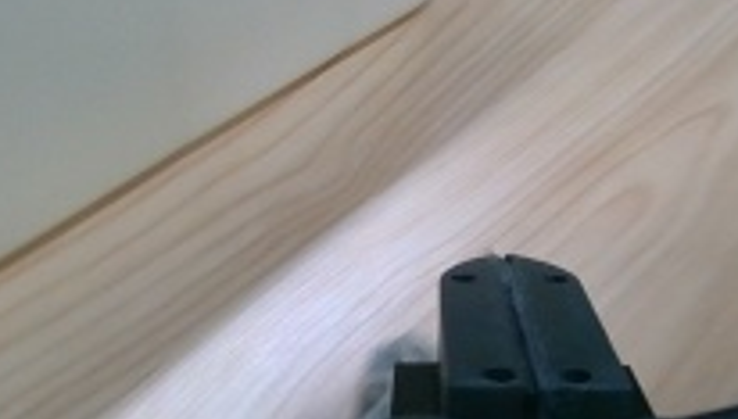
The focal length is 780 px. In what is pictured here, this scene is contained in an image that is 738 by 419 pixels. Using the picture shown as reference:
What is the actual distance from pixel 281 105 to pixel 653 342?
11.0 cm

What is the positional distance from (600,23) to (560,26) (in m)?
0.014

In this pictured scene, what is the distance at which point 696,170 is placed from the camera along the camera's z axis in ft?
0.687

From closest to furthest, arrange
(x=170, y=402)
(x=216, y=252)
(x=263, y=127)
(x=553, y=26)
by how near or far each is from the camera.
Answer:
1. (x=170, y=402)
2. (x=216, y=252)
3. (x=263, y=127)
4. (x=553, y=26)

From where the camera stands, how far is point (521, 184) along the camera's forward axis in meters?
0.199

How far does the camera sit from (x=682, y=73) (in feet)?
0.781

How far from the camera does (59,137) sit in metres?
0.154

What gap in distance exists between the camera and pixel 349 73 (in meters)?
0.219

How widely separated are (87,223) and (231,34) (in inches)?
2.04

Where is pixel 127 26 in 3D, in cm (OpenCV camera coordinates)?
(-4.4, -3.3, 15.0)

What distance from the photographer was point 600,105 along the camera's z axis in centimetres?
22.3

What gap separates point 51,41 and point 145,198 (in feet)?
0.166

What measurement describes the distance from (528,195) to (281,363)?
3.08 inches

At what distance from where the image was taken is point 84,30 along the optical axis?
14.3cm

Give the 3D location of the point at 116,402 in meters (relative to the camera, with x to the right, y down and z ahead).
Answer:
(-0.048, 0.037, 0.148)

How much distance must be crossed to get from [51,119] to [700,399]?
0.142 m

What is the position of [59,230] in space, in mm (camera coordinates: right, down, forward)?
(-67, 5, 173)

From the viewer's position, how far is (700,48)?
0.248 metres

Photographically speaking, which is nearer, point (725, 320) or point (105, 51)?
point (105, 51)

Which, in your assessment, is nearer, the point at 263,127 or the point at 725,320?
the point at 725,320

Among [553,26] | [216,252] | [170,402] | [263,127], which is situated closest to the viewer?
[170,402]

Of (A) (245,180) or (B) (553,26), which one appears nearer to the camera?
(A) (245,180)

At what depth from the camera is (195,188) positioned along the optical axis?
186mm
